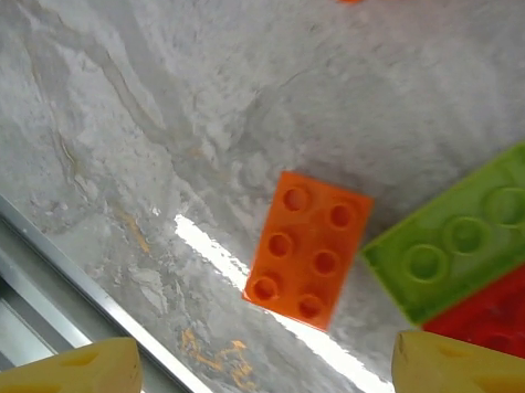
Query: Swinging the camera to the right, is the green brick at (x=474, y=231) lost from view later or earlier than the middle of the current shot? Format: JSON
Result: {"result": "later"}
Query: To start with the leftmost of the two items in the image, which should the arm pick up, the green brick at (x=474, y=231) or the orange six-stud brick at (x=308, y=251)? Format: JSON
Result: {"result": "the orange six-stud brick"}
